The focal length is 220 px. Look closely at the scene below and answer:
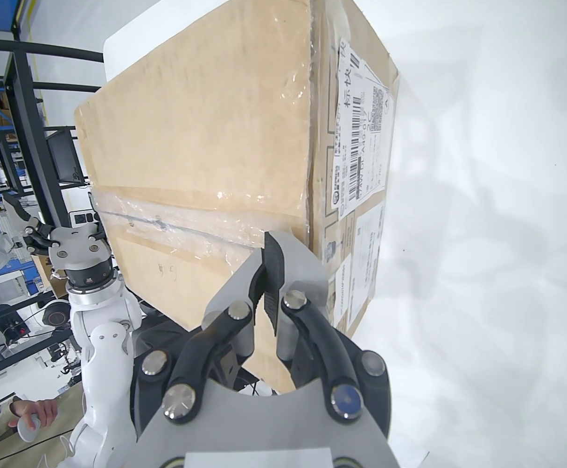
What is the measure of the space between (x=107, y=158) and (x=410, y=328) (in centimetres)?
37.7

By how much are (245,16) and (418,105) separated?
17.3 centimetres

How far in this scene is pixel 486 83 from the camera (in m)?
0.165

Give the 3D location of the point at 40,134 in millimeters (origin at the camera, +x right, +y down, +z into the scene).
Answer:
(-618, -255, 507)

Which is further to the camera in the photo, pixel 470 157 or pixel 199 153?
pixel 470 157

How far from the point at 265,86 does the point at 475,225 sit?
0.213 m

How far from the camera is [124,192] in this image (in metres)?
0.213

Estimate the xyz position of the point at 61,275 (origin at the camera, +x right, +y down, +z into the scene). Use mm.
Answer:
(-332, 63, 309)

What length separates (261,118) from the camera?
0.332 ft

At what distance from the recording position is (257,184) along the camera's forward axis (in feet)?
0.381

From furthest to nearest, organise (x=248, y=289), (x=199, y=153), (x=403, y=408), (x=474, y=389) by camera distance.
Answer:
1. (x=403, y=408)
2. (x=474, y=389)
3. (x=199, y=153)
4. (x=248, y=289)

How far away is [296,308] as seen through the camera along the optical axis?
7.7 centimetres

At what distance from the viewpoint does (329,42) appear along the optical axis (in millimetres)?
83

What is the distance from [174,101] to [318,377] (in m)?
0.160

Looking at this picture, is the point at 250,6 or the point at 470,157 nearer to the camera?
the point at 250,6

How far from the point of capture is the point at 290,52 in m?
0.083

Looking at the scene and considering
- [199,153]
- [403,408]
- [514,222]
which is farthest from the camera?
[403,408]

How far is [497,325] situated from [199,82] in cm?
31.5

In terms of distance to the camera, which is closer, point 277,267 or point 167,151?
point 277,267

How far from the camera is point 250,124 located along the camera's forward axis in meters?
0.106

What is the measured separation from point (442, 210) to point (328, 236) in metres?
0.152

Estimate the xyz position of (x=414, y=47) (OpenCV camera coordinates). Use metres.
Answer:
(0.110, -0.156, 0.182)

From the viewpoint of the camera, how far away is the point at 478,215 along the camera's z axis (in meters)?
0.195
